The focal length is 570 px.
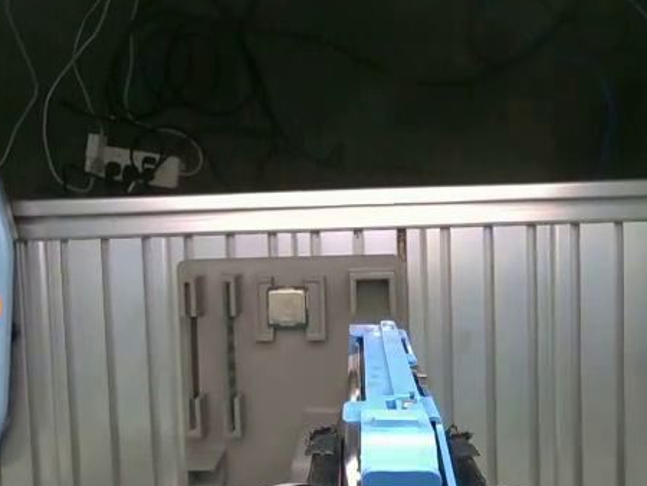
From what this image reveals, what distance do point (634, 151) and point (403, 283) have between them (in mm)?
1054

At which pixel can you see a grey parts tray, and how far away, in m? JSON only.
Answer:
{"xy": [212, 383], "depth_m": 0.529}

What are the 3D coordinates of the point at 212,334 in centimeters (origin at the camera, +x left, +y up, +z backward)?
(10.2, -8.4, -52.7)

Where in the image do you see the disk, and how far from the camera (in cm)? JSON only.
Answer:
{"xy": [390, 397], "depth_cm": 14.8}

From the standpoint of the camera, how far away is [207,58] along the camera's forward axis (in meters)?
1.361

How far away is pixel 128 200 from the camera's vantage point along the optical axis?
1.768 ft

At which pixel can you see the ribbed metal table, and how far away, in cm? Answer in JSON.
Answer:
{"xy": [607, 367], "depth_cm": 51.3}

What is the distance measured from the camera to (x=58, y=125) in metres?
1.402

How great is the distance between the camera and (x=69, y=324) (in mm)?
548

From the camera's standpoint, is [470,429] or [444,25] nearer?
[470,429]

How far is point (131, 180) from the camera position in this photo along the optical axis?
1.364 m

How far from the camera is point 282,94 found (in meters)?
1.350

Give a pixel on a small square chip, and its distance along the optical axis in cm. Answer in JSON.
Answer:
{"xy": [288, 305], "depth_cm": 51.1}

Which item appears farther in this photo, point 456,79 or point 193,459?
point 456,79

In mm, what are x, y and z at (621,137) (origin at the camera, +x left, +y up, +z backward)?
(-702, 249, -1303)

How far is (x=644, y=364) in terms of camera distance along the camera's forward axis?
510mm

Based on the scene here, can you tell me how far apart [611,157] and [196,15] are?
1039 millimetres

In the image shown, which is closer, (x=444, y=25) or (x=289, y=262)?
(x=289, y=262)

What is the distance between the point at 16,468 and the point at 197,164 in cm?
91.2

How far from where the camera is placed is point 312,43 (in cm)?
133.8

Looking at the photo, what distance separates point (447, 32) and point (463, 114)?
193 millimetres
